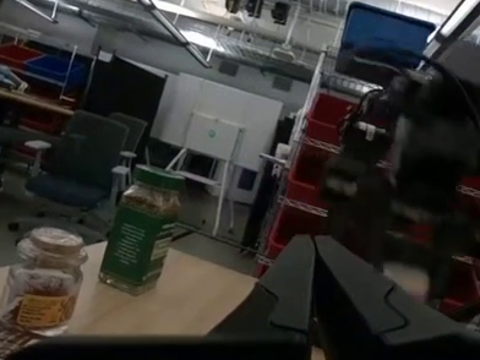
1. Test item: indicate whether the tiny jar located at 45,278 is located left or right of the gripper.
left
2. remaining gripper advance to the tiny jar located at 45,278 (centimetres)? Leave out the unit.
10.8
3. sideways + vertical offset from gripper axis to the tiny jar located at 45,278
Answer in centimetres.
left: 15.1, down: 7.9
